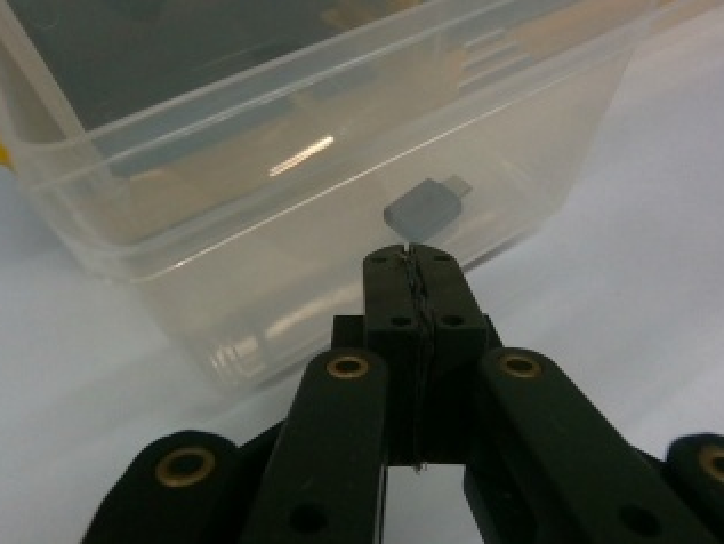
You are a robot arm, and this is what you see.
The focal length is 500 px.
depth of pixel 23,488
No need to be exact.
13 cm from the camera.

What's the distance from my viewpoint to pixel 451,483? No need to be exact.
About 13 cm.

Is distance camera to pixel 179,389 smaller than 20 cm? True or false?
True

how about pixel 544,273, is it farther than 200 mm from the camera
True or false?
False

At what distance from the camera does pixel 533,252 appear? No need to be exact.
Somewhere near 17 cm.

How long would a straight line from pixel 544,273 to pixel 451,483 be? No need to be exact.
Close to 8 cm.

